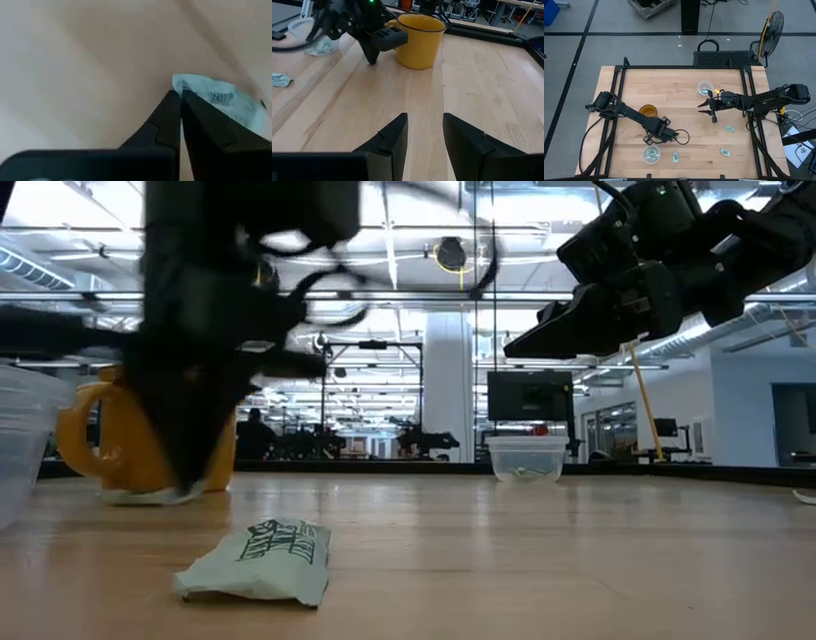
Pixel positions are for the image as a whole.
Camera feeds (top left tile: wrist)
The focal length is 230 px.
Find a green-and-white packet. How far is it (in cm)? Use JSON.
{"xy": [222, 100], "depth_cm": 11.9}
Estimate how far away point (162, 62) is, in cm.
11.5
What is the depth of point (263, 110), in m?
0.12
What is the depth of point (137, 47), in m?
0.11
